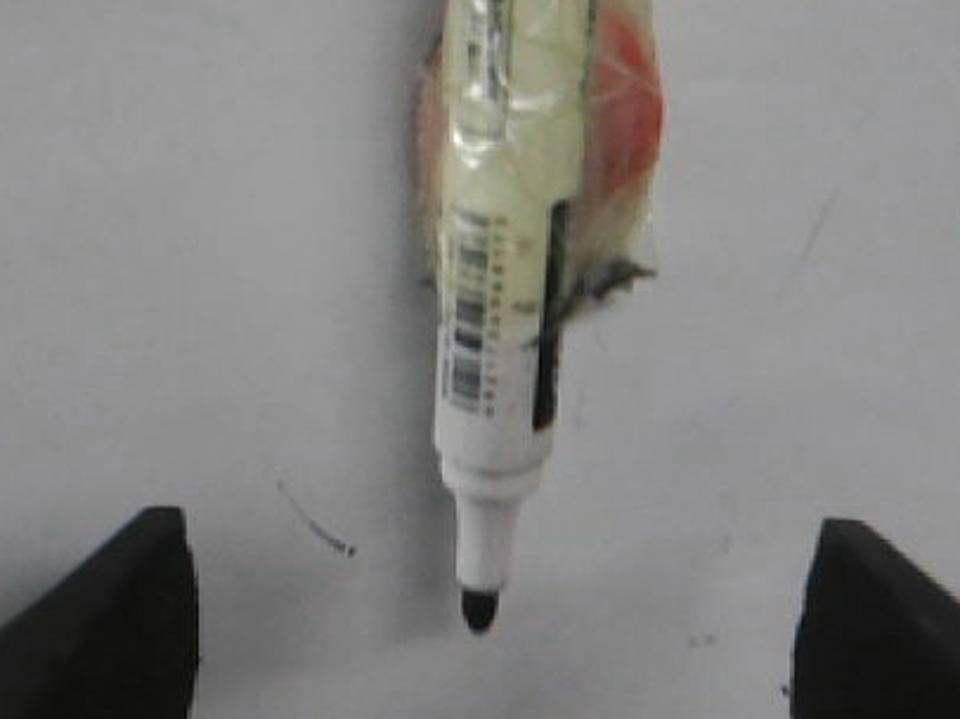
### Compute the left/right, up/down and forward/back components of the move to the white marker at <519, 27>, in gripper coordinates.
right 0.2 centimetres, up 5.2 centimetres and forward 2.5 centimetres

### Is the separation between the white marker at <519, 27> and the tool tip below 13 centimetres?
yep

